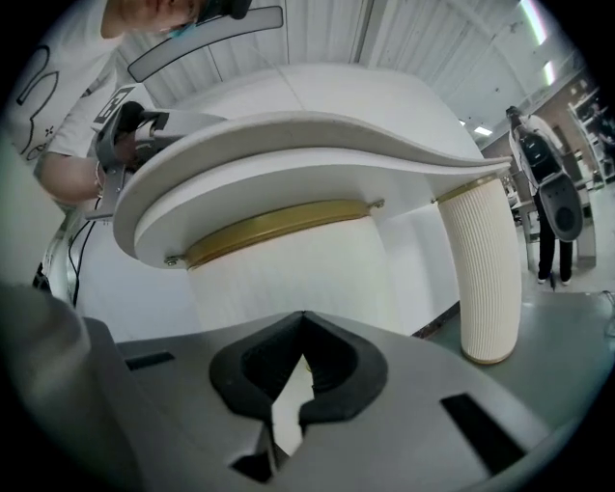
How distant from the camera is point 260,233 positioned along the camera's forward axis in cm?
13.2

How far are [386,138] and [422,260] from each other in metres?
0.821

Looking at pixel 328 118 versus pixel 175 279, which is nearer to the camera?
pixel 328 118

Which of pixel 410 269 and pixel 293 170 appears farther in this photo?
pixel 410 269

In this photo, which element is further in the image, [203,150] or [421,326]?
[421,326]

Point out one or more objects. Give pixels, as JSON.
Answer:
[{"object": "ribbed white leg", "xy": [482, 270]}, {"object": "brass band", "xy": [279, 225]}]

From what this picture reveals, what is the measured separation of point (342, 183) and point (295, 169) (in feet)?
0.180

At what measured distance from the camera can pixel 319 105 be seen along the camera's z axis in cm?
81.0

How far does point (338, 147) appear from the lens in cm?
9.2

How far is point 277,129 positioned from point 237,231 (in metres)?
0.096

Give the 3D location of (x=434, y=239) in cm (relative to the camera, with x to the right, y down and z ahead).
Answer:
(73.4, -3.1, 68.7)

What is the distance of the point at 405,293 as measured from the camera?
2.151 ft

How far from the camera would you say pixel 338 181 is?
115 millimetres

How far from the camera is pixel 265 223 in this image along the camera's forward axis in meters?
0.133

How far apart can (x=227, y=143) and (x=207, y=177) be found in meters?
0.024

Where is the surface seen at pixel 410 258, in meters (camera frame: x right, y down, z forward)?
(0.539, 0.066, 0.672)

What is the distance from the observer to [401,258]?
0.670 meters

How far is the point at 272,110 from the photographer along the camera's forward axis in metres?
0.794
